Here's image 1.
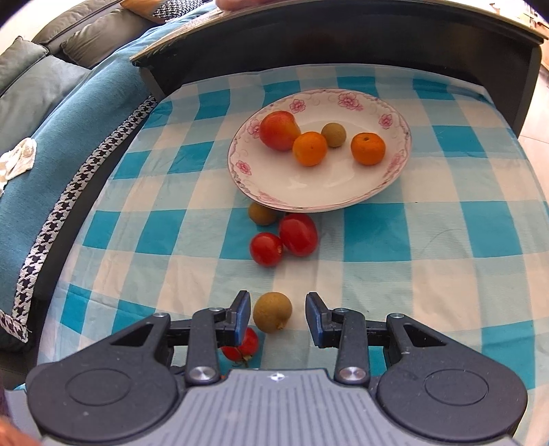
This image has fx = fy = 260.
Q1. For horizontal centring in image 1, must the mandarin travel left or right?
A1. left

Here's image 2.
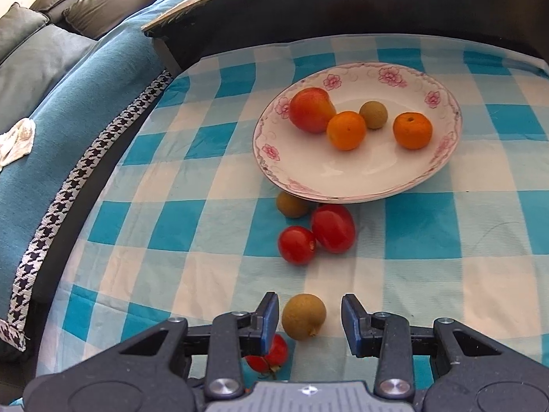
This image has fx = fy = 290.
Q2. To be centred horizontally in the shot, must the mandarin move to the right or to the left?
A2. left

